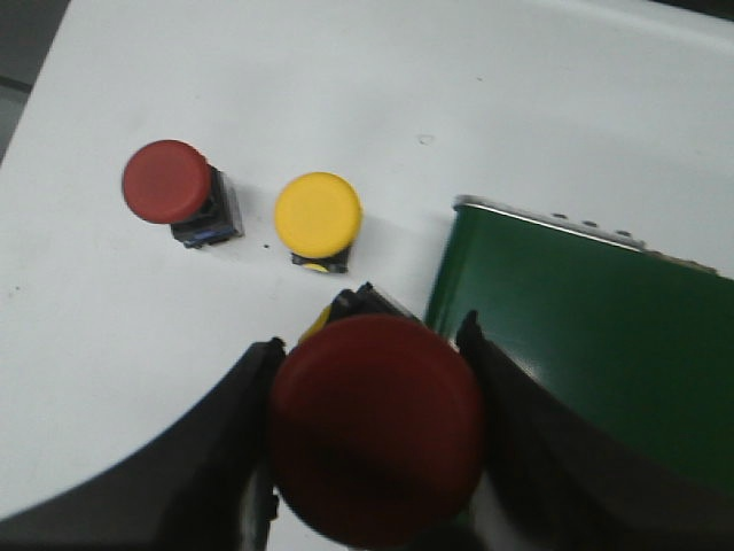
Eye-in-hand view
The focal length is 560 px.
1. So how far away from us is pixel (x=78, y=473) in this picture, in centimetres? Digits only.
30.3
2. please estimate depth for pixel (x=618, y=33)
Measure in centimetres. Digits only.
32.8
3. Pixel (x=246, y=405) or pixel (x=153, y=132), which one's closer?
pixel (x=246, y=405)
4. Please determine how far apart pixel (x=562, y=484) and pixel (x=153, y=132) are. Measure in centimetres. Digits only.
31.3
